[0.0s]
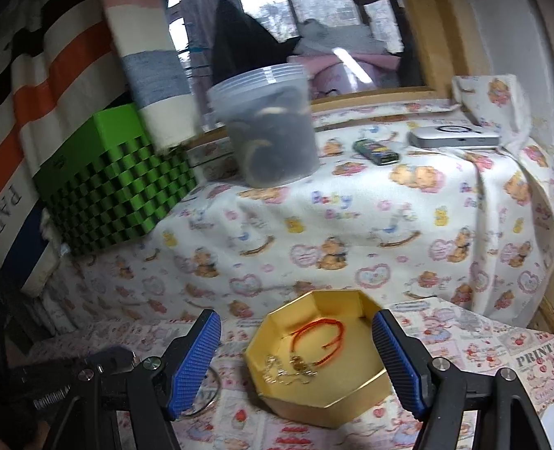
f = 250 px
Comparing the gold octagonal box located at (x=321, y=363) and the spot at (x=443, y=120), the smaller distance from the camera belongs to the gold octagonal box located at (x=321, y=363).
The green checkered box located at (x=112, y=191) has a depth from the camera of 20.6 centimetres.
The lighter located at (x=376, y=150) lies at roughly 21.3 centimetres from the camera.
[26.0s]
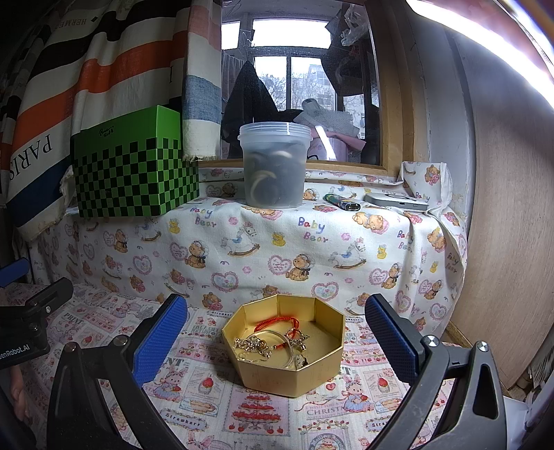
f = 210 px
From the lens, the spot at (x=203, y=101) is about 23.8 centimetres away.
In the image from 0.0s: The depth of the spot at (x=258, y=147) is 21.3 centimetres.
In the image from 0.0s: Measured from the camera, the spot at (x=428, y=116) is 25.1 centimetres away.
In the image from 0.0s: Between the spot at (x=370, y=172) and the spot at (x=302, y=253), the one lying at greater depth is the spot at (x=302, y=253).
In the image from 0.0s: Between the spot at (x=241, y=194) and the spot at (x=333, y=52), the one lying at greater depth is the spot at (x=333, y=52).
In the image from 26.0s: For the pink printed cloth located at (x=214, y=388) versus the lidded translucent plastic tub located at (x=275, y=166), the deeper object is the lidded translucent plastic tub.
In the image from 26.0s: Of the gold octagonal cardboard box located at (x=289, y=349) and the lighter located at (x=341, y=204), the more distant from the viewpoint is the lighter.
